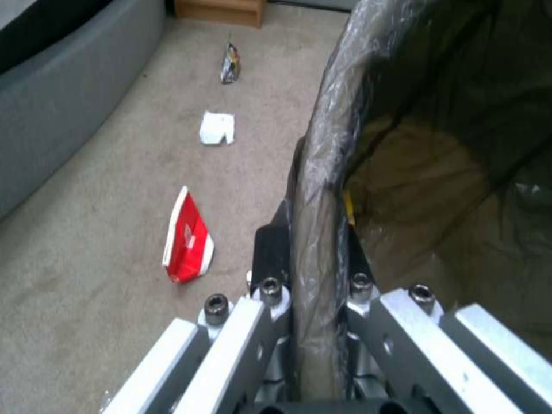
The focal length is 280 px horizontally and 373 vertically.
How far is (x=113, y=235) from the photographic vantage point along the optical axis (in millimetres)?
501

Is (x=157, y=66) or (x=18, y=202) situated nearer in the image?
(x=18, y=202)

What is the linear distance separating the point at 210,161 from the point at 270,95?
306 millimetres

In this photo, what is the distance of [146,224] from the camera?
1.712 ft

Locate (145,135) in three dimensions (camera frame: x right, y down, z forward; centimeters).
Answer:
(-31.7, -13.8, 68.4)

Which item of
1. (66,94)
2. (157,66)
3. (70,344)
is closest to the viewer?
(70,344)

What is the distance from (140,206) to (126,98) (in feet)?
1.223

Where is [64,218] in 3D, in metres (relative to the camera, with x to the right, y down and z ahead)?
(-0.388, 0.011, 0.515)

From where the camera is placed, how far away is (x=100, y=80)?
2.361 ft

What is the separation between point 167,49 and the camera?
95.9 centimetres

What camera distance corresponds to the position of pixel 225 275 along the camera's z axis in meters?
0.487

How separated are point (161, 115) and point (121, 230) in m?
0.320

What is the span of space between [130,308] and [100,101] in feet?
1.639

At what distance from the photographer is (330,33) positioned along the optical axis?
1.166 m

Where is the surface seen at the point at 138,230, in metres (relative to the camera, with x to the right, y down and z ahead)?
(-0.250, 0.027, 0.513)

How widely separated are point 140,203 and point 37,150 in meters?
0.243

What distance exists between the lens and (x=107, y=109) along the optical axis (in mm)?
754

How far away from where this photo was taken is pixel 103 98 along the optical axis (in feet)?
2.428

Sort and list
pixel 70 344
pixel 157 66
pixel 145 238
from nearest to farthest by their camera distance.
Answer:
pixel 70 344 < pixel 145 238 < pixel 157 66

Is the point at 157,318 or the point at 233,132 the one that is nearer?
the point at 157,318

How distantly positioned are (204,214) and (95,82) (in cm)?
42.4

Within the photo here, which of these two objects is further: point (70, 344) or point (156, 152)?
point (156, 152)

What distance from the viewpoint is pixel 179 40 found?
3.299 feet
